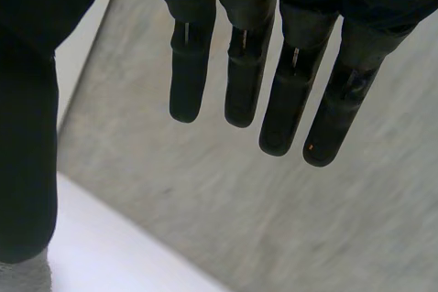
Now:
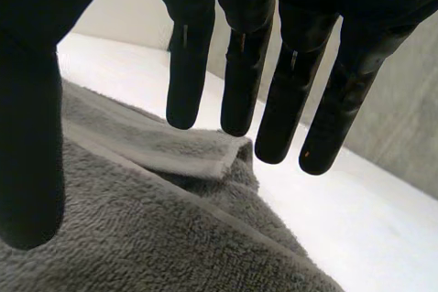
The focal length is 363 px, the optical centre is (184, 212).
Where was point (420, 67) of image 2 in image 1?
[258, 208]
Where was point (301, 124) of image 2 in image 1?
[166, 248]
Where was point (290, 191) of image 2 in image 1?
out of view
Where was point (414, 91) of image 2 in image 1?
[256, 228]
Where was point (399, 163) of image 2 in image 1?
[249, 291]
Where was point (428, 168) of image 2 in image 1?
out of view
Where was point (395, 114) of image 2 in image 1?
[243, 247]
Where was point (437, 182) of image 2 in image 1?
out of view
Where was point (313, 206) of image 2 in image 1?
out of view
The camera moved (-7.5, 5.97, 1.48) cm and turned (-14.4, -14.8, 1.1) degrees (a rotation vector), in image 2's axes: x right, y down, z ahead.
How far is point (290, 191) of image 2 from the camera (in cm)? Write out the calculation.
Same point in image 1: out of view, so can't triangulate
Depth: about 37.5 cm
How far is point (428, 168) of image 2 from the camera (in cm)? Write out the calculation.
Same point in image 1: out of view, so can't triangulate
Depth: about 56.3 cm
